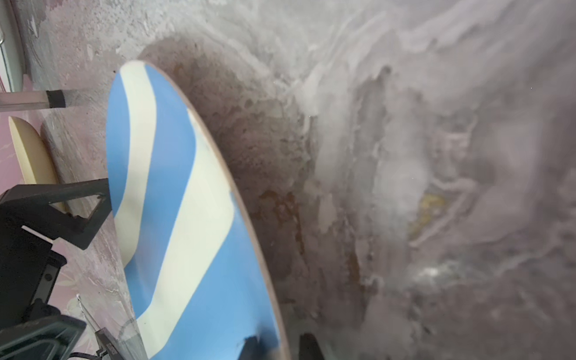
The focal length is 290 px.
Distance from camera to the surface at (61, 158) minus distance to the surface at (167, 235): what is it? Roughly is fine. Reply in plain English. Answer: The surface at (61, 158) sits 22 centimeters further back.
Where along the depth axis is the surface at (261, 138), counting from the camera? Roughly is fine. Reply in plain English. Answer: About 10 centimeters.
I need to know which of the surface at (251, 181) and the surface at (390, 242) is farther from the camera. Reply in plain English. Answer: The surface at (251, 181) sits farther back.
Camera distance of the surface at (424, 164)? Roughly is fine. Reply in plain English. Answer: Around 6 centimeters.
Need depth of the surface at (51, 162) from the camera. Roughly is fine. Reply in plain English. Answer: I'd say 43 centimeters.
